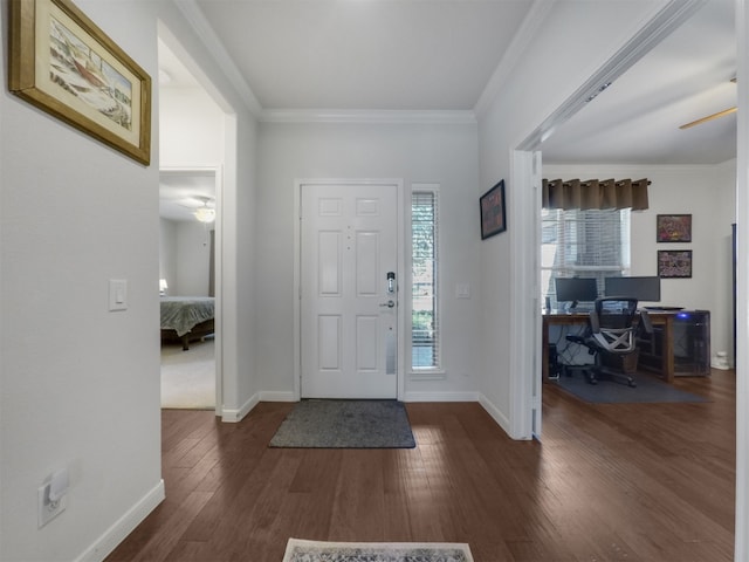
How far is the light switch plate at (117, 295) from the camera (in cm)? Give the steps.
Opposite edges: (118, 279), (117, 310)
Physical size ~ 13.6 cm
Size in pixels = sqrt((118 - 117)**2 + (310 - 279)**2) = 31 px
Focal length ~ 310 px
Depth = focal length * physical size / size in pixels = 310 * 13.6 / 31 = 136.0 cm
